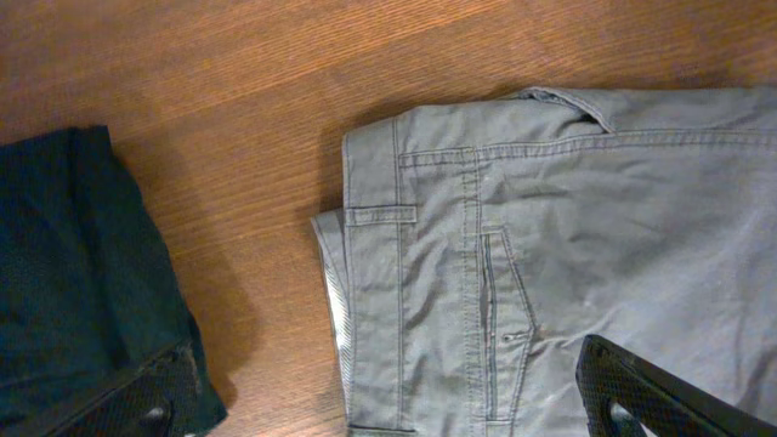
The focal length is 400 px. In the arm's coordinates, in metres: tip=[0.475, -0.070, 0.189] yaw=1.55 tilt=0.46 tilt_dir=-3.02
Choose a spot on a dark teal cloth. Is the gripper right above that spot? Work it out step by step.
Dark teal cloth: pixel (92, 307)
Going straight down, the gripper lands at: (405, 268)
Offset right in the picture: about -0.199 m
Offset up in the picture: about -0.025 m
Picture right, in the arm's axes = (cos(yaw), sin(yaw)) = (cos(1.55), sin(1.55)) = (0.021, 1.000)
Picture up, in the arm's axes = (-sin(yaw), cos(yaw)) = (-1.000, 0.021)
Move = offset right * picture right + offset up * picture up = -0.199 * (0.021, 1.000) + (-0.025) * (-1.000, 0.021) = (0.021, -0.200) m
Target = tip + move = (0.475, -0.070) + (0.021, -0.200) = (0.496, -0.270) m
Distance to move = sqrt(0.021^2 + (-0.200)^2) = 0.201 m
Lined up (within 0.02 m)? 0.201 >= 0.02, so no
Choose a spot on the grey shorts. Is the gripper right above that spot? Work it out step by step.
Grey shorts: pixel (556, 217)
Going straight down, the gripper lands at: (405, 268)
Offset right in the picture: about 0.101 m
Offset up in the picture: about 0.036 m
Picture right, in the arm's axes = (cos(yaw), sin(yaw)) = (cos(1.55), sin(1.55)) = (0.021, 1.000)
Picture up, in the arm's axes = (-sin(yaw), cos(yaw)) = (-1.000, 0.021)
Move = offset right * picture right + offset up * picture up = 0.101 * (0.021, 1.000) + 0.036 * (-1.000, 0.021) = (-0.034, 0.102) m
Target = tip + move = (0.475, -0.070) + (-0.034, 0.102) = (0.441, 0.032) m
Distance to move = sqrt((-0.034)^2 + 0.102^2) = 0.108 m
Lined up (within 0.02 m)? 0.108 >= 0.02, so no
